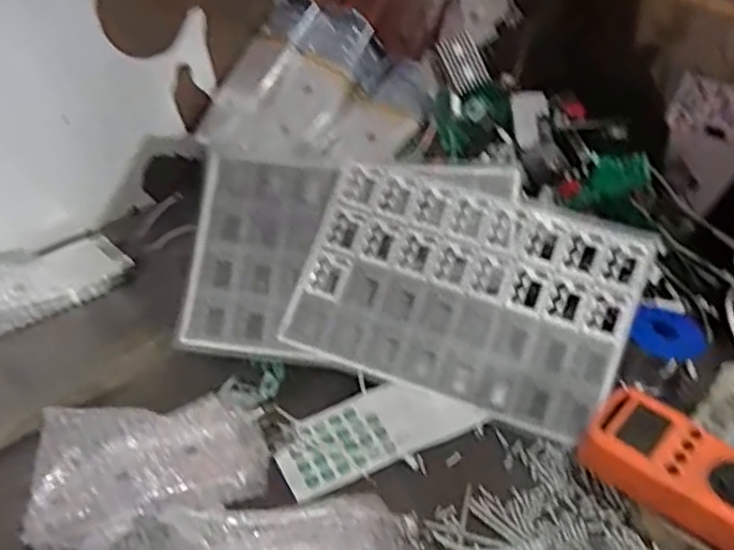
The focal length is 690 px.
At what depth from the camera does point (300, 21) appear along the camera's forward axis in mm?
686

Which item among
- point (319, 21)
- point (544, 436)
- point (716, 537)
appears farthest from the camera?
point (319, 21)

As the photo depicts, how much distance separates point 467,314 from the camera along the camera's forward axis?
0.561 meters

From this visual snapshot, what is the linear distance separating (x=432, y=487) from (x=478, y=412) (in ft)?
0.251

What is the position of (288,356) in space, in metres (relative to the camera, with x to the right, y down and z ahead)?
(-0.063, 0.067, 0.557)

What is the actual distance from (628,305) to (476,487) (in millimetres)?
189

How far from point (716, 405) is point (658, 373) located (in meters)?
0.050

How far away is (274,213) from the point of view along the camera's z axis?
58.8 cm

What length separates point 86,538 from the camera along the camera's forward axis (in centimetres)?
42.7

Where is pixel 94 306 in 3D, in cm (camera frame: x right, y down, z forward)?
(-24.1, 2.9, 61.9)

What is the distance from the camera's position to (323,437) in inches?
20.41

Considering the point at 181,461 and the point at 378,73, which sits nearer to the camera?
the point at 181,461

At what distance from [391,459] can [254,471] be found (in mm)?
104

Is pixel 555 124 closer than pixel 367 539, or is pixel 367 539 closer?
pixel 367 539

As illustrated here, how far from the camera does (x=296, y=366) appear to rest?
55.5 centimetres

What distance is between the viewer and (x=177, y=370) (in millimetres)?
550

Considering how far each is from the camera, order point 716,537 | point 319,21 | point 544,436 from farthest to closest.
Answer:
point 319,21, point 544,436, point 716,537

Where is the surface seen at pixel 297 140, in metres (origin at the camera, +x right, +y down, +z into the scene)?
(-0.065, -0.125, 0.665)

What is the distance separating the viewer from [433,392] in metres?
0.550

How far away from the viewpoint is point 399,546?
43.9cm

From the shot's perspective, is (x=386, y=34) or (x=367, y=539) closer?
(x=367, y=539)

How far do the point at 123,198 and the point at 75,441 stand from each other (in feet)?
1.038

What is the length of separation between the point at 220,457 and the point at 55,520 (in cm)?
10.6
